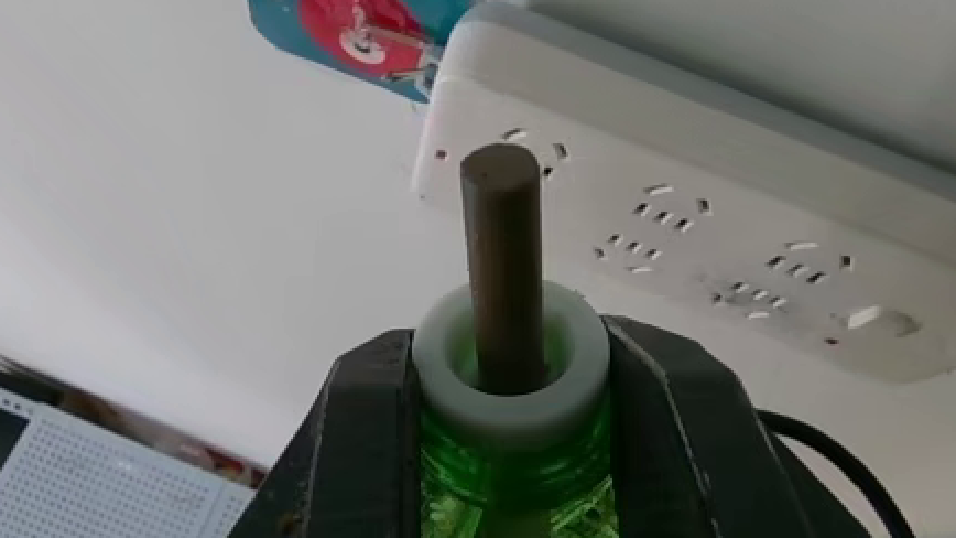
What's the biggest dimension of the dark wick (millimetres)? 25 mm
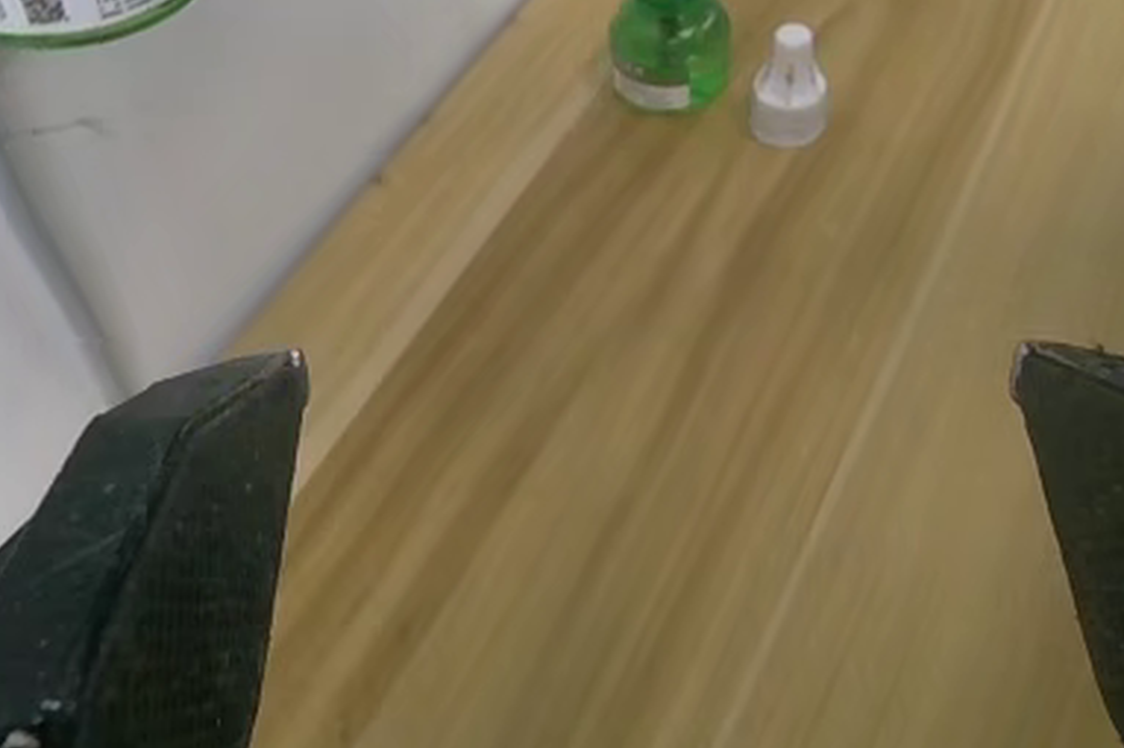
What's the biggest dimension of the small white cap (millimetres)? 43 mm
